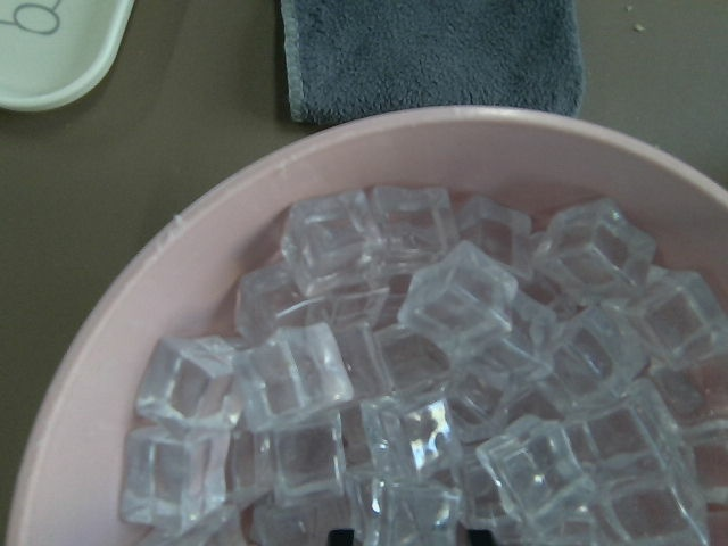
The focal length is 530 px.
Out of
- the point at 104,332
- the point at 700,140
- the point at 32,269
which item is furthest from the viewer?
the point at 700,140

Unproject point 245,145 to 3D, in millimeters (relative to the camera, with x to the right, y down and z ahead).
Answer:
(-50, -52, 217)

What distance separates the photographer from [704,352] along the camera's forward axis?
14.8 centimetres

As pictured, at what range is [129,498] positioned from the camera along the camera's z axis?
0.141 meters

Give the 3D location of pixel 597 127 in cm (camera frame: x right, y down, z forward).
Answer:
(5.5, -3.4, 12.4)

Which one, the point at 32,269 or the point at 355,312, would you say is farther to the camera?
the point at 32,269

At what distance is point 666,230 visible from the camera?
0.459 feet

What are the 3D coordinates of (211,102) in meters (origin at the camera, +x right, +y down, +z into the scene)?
(-0.064, -0.070, 0.218)

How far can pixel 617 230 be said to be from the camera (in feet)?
0.473

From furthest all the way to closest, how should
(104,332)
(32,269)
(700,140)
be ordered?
(700,140) > (32,269) > (104,332)

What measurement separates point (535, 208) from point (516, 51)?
9.5 cm

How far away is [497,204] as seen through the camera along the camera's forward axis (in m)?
0.158

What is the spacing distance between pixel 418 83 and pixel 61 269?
0.159 metres

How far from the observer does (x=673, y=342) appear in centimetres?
15.1

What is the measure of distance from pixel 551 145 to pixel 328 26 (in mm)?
126

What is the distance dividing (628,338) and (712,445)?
3.8 cm

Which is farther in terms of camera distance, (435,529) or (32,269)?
(32,269)

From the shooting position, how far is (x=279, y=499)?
0.153 meters

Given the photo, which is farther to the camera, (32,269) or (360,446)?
(32,269)

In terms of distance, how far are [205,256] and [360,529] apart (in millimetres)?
90

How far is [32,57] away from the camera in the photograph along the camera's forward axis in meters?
0.213

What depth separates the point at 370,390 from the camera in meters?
0.157
